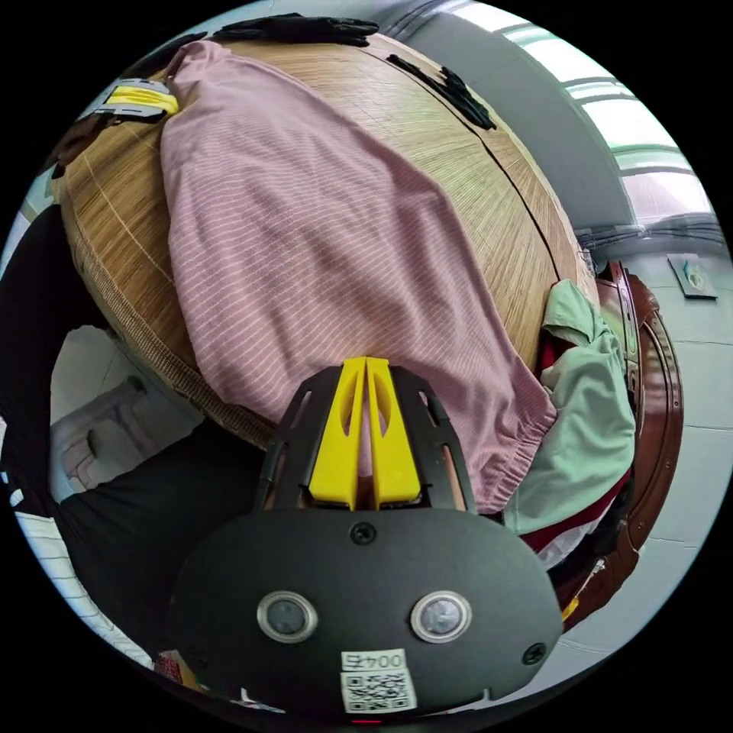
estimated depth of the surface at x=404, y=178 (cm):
15.9
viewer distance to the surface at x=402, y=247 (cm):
16.8
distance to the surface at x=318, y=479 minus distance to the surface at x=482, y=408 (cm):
-14.7
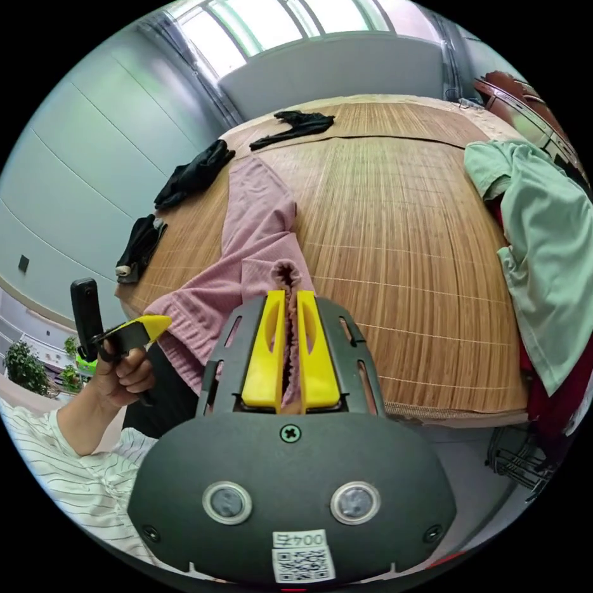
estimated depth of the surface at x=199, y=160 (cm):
58.5
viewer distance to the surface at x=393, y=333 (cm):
22.9
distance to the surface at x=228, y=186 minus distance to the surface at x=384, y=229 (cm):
28.5
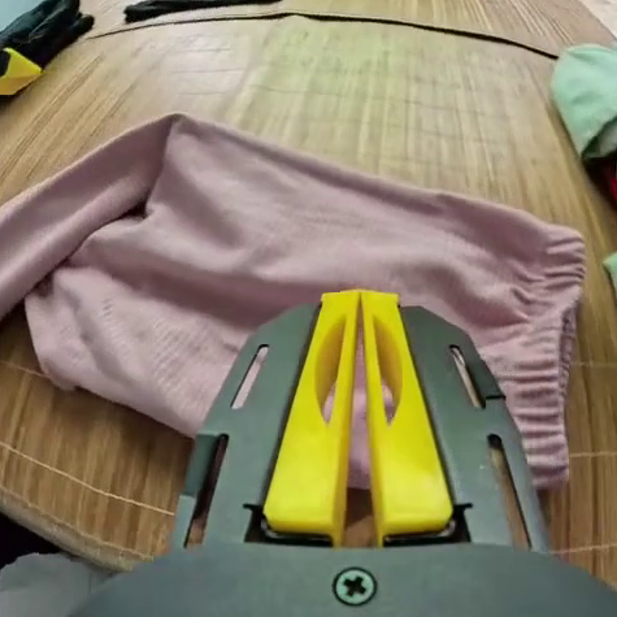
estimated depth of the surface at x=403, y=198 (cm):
27.1
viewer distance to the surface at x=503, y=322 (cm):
22.4
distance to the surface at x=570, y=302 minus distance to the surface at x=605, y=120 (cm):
-4.7
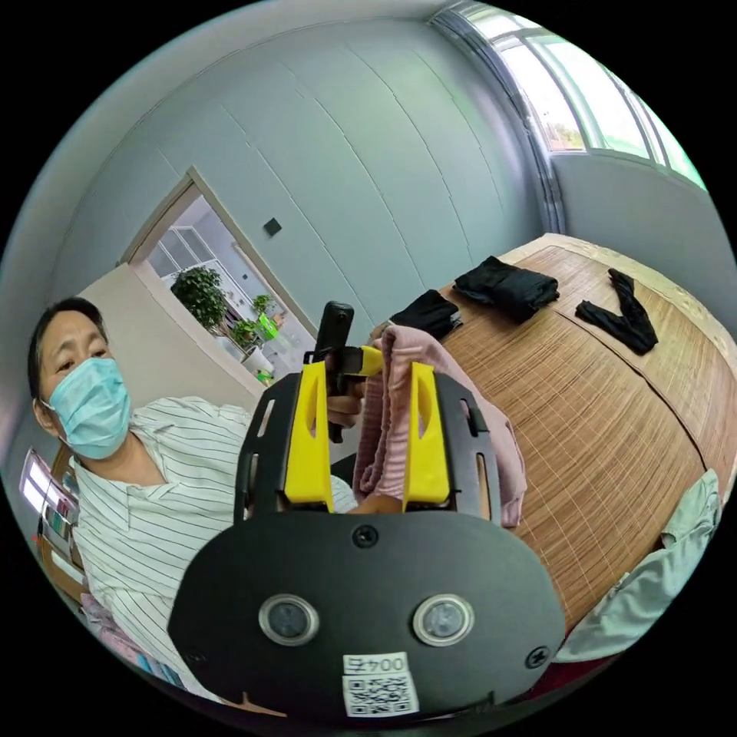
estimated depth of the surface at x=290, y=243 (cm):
132.7
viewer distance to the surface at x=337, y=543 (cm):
4.3
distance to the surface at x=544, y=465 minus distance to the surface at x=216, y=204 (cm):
-55.8
